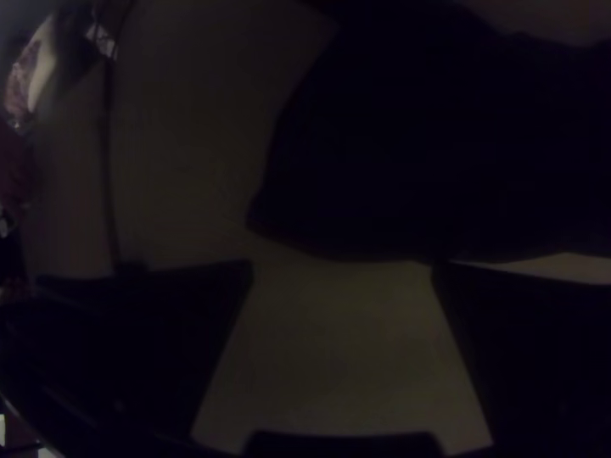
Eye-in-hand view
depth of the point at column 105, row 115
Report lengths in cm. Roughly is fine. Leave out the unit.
23
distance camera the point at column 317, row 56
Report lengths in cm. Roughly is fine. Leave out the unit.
17
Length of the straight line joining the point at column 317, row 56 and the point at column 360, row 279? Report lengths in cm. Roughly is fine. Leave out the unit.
15
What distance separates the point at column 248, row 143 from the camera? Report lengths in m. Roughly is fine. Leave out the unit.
0.19
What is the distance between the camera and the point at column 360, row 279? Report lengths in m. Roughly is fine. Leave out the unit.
0.18
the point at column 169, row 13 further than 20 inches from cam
no
